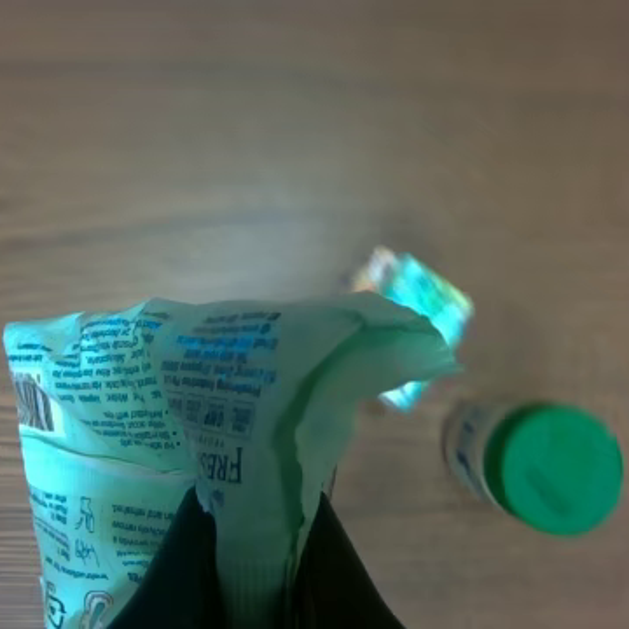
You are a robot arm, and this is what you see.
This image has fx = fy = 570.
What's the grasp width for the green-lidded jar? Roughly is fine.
0.06 m
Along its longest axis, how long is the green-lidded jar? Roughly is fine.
0.09 m
